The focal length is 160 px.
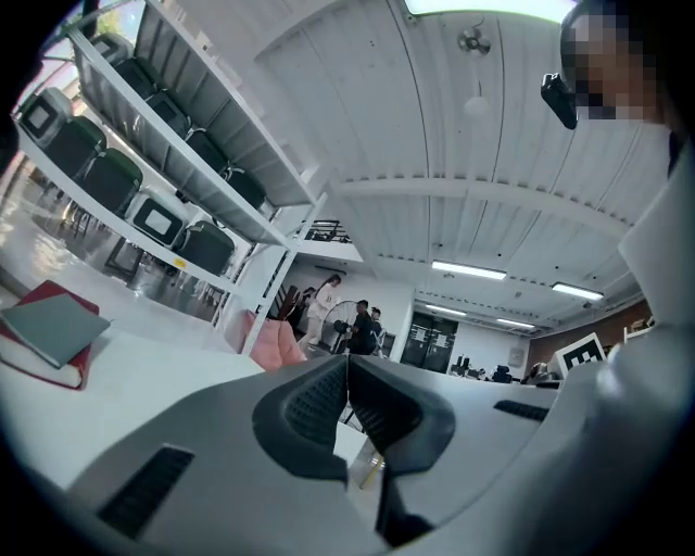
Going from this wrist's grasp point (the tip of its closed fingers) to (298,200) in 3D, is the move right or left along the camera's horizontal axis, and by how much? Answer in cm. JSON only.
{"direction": "left", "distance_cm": 48.2}

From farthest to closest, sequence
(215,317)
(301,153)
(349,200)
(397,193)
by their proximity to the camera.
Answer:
(349,200) → (397,193) → (301,153) → (215,317)

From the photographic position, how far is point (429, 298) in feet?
18.559

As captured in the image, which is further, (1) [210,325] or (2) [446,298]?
(2) [446,298]

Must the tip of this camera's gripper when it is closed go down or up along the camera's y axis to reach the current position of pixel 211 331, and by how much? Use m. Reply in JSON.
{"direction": "down", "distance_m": 0.424}

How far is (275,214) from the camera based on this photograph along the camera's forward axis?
1.658 m

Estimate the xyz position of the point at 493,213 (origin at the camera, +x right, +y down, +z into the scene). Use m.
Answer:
(2.030, -0.893, 1.804)

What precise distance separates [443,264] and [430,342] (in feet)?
16.442

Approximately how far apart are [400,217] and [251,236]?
2.336 m

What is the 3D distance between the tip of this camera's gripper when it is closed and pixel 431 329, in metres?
7.590

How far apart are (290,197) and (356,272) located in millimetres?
4400

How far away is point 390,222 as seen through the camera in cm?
290.7

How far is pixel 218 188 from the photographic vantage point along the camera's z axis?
667mm

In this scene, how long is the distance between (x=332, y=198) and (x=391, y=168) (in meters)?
1.012

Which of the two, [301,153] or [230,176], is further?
[301,153]

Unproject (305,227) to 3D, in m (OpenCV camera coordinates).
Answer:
(-0.360, -0.399, 1.283)

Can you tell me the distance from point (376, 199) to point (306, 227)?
66.33 inches

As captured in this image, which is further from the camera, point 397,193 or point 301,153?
point 397,193

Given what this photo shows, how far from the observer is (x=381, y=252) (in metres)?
4.079

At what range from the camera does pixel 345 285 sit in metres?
5.672

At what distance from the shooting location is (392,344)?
4595 millimetres

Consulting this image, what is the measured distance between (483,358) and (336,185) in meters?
8.098

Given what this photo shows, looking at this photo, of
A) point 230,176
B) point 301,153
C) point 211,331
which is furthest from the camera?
point 301,153

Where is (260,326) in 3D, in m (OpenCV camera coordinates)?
(-0.642, 0.358, 1.064)

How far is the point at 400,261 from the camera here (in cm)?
410.3

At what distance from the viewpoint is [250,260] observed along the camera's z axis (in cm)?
146.2

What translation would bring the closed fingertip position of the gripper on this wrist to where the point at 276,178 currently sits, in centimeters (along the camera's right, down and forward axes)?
(-61.8, -86.7, 107.3)
